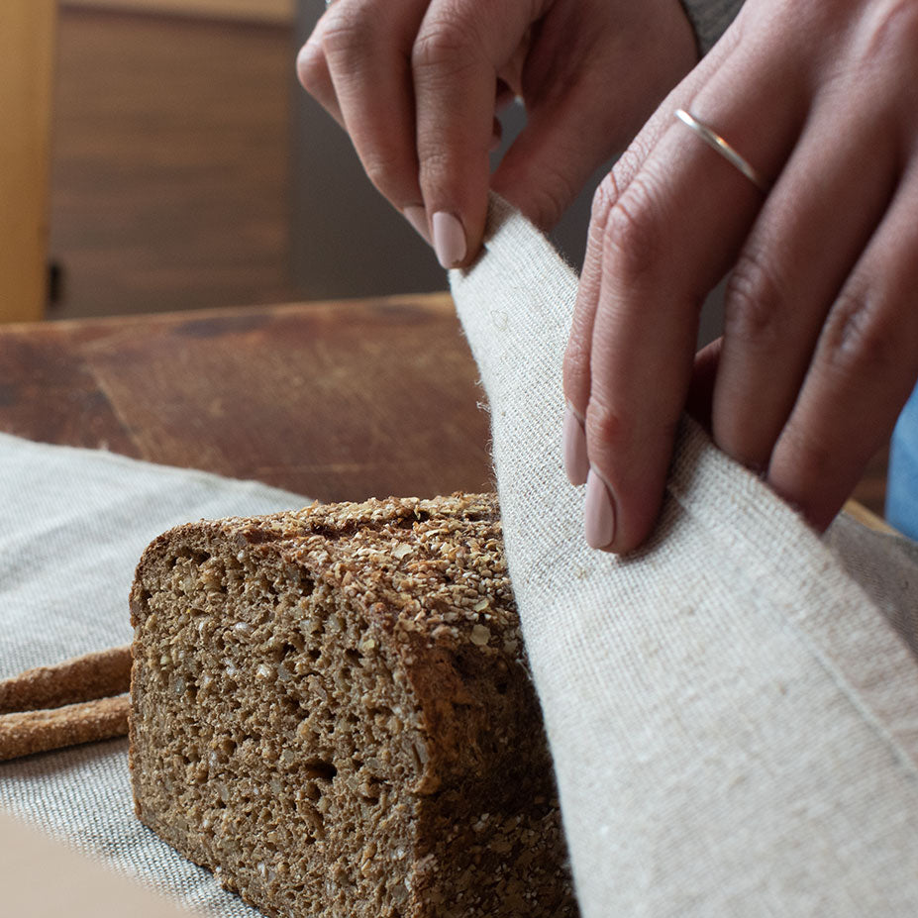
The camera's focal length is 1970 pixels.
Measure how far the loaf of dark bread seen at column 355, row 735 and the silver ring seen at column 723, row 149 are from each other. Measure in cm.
about 16.0 cm
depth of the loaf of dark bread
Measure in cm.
about 41.9 cm
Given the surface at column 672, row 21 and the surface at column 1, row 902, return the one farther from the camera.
the surface at column 672, row 21
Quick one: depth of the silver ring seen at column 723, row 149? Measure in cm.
about 31.9 cm
